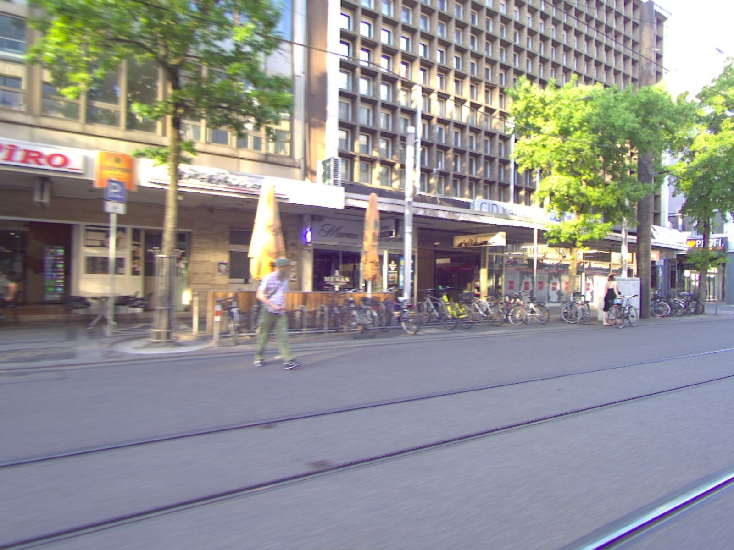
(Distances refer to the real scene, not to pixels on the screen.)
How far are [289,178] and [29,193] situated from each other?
6.47 metres

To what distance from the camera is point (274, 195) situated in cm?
1184

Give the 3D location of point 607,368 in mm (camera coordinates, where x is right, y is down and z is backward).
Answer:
(4248, 1596, -8174)

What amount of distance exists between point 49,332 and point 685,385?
38.5 feet

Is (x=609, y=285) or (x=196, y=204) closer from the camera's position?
(x=196, y=204)

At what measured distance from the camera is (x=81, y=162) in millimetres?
9379

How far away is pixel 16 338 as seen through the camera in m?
8.51

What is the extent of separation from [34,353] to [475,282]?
58.2 feet

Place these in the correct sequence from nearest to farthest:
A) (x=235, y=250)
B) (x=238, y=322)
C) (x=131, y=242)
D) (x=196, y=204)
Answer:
(x=238, y=322), (x=131, y=242), (x=196, y=204), (x=235, y=250)

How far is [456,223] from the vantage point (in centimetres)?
1845

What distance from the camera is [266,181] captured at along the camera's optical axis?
10.3 meters

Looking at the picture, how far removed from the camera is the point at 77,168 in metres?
9.27

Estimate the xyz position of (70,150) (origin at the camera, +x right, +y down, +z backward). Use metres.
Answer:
(-6.18, -2.49, -9.19)

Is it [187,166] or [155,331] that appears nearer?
[155,331]

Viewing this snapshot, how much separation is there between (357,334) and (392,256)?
8869mm

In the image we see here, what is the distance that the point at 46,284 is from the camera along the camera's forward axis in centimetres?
1540

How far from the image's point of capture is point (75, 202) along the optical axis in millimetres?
11527

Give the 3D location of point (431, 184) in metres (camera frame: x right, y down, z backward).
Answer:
(2.61, -3.54, -18.47)

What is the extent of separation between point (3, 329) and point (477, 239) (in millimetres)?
15226

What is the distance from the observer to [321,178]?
14.4 m

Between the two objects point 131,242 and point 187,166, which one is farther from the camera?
point 131,242

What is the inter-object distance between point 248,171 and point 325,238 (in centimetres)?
342

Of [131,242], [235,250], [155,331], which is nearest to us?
[155,331]
